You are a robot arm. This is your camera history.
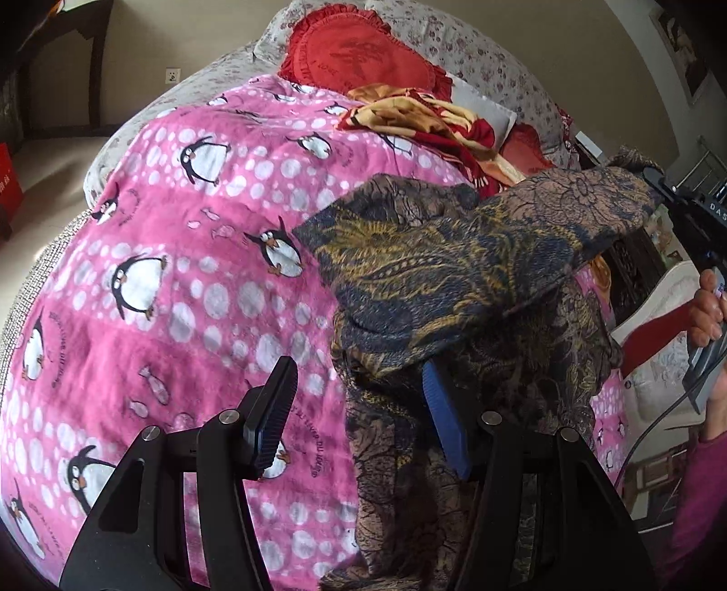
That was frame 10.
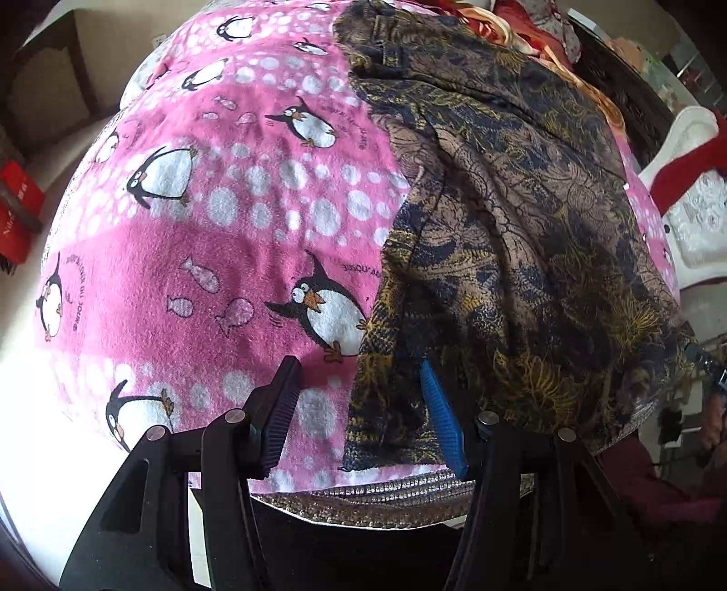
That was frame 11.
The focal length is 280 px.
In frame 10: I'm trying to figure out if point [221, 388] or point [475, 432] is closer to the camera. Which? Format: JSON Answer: {"value": "point [475, 432]"}
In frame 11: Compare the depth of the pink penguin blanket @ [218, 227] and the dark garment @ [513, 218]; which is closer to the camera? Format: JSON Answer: {"value": "pink penguin blanket"}
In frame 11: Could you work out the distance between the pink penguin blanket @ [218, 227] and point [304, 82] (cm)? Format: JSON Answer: {"value_cm": 15.8}
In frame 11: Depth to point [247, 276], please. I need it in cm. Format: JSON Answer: {"value_cm": 13.2}
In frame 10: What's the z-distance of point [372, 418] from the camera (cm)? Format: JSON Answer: {"value_cm": 16.5}
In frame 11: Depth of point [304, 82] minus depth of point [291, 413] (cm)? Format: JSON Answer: {"value_cm": 8.4}
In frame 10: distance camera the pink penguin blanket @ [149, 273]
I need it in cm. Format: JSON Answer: {"value_cm": 14.8}
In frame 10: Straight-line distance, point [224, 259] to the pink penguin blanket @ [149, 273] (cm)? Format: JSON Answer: {"value_cm": 5.6}
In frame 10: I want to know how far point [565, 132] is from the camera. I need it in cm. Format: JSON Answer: {"value_cm": 79.3}
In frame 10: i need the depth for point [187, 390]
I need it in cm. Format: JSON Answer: {"value_cm": 13.4}
